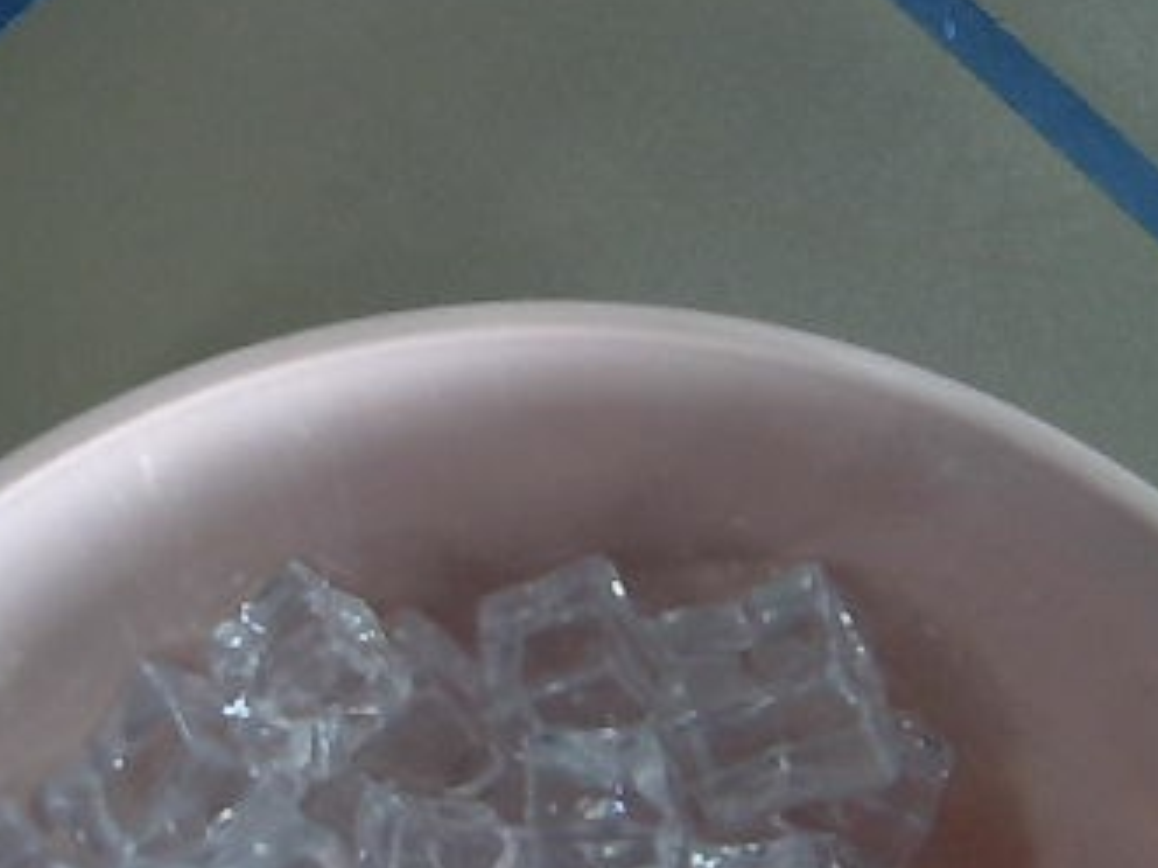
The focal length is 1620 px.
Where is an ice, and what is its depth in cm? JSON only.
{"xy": [558, 638], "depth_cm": 21.0}
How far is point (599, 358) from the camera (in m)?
0.17
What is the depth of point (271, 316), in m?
0.26
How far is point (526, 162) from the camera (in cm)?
26.8
